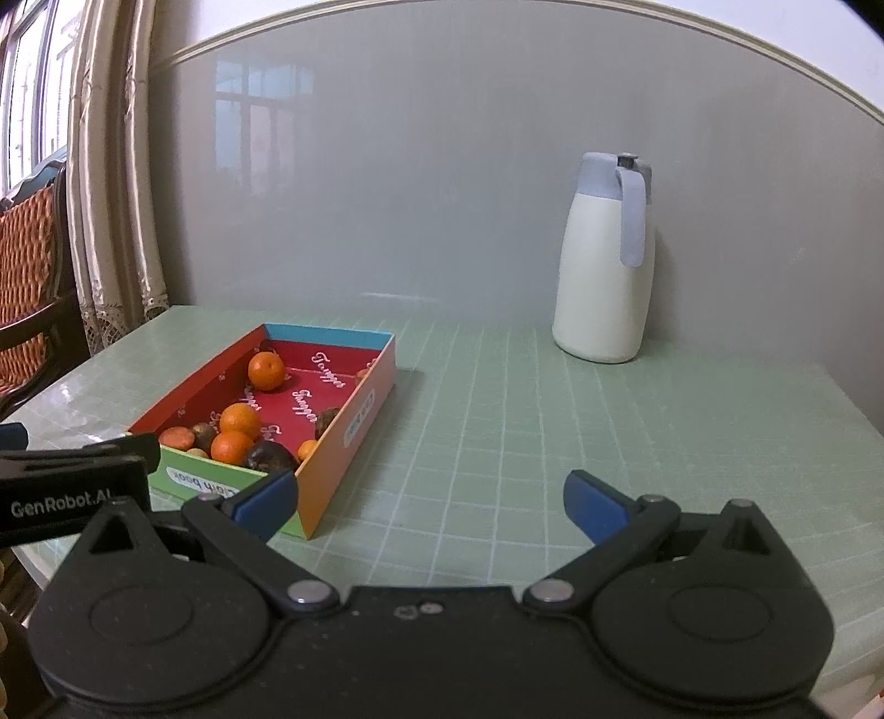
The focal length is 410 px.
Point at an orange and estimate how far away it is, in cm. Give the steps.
Pixel: (265, 368)
Edge pixels: (266, 351), (266, 391)
Span in pixels = 391 - 351 = 40 px
Actual span ~ 4.2 cm
Depth = focal length * actual span / span in pixels = 410 * 4.2 / 40 = 43.0 cm
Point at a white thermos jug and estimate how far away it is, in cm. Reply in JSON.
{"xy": [606, 270], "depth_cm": 43.2}
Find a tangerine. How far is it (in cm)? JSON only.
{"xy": [231, 448], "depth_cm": 28.0}
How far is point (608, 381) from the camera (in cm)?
44.9
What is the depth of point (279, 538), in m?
0.25
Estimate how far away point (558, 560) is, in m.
0.24
